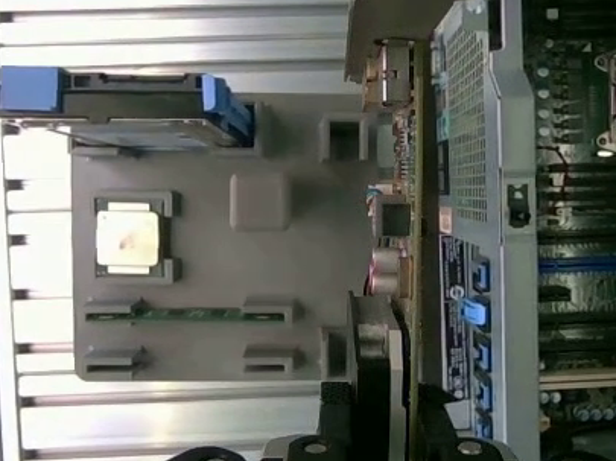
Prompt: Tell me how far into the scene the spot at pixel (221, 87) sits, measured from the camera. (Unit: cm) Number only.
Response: 28.2

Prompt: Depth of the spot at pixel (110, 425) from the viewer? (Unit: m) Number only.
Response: 0.458

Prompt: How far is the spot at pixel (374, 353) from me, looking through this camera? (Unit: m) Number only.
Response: 0.140

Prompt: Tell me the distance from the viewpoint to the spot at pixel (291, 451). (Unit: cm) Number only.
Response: 10.7

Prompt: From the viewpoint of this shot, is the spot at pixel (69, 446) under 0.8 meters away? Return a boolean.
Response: True

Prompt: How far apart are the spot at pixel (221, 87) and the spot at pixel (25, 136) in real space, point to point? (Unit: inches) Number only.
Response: 9.2

